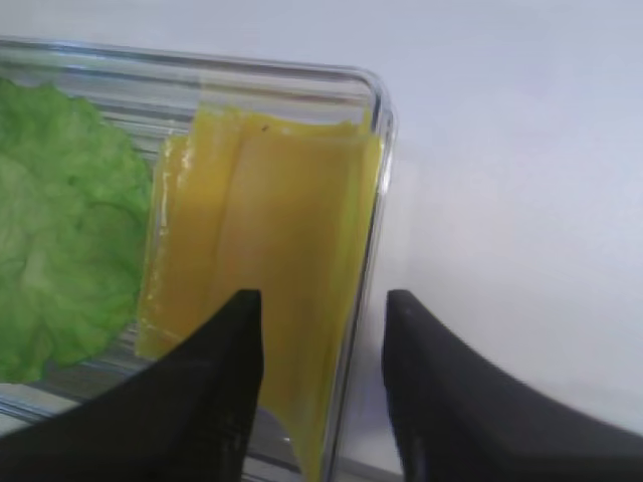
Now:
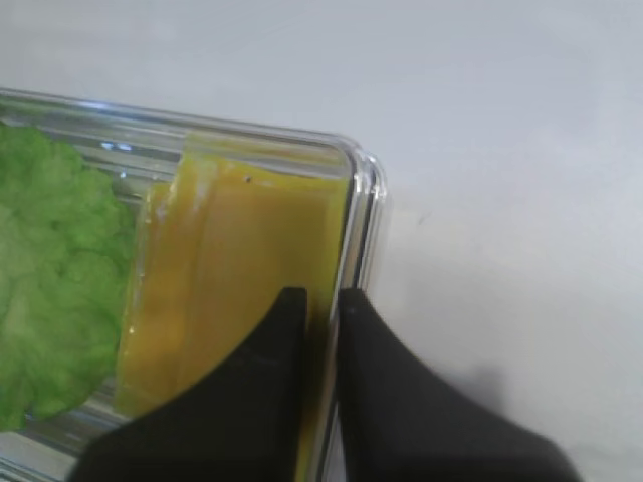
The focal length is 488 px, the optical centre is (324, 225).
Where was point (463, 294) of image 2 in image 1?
[462, 237]
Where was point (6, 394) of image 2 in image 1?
[25, 345]
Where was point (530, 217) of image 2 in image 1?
[523, 164]
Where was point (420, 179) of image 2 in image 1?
[421, 132]
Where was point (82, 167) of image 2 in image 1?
[99, 124]
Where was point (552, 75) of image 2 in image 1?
[540, 35]
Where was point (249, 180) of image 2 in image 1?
[266, 128]
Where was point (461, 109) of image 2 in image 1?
[458, 67]
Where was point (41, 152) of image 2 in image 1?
[57, 109]
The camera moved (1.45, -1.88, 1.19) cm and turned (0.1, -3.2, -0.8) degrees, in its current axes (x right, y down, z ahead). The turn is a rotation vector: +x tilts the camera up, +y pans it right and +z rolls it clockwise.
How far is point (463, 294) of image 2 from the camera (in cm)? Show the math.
Same point in image 1: (462, 237)
Lens distortion: small
With the camera's turn undone = (462, 237) rotated by (-0.1, 3.2, 0.8) degrees = (492, 240)
Disparity in y = 240 - 294 = -54 px
Pixels from centre = 240 - 225 = 15 px
Depth = (focal length · move down - pixels from centre · move ahead) / disparity = (488 · (-1.88) - 15 · 1.19) / (-54) = (-917.44 - 17.85) / (-54) = -935.29 / (-54) = 17.3 cm
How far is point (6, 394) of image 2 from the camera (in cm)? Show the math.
Same point in image 1: (25, 345)
Lens distortion: small
With the camera's turn undone = (25, 345) rotated by (-0.1, 3.2, 0.8) degrees = (60, 338)
Disparity in y = 338 - 394 = -56 px
Pixels from centre = 338 - 225 = 113 px
Depth = (focal length · move down - pixels from centre · move ahead) / disparity = (488 · (-1.88) - 113 · 1.19) / (-56) = (-917.44 - 134.47) / (-56) = -1051.91 / (-56) = 18.8 cm
